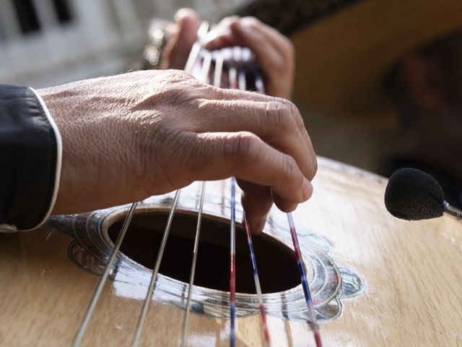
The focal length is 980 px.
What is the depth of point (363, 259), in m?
0.543
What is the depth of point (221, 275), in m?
0.579
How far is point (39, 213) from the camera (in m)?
0.453
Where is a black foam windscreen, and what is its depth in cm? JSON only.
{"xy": [413, 195], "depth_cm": 49.2}
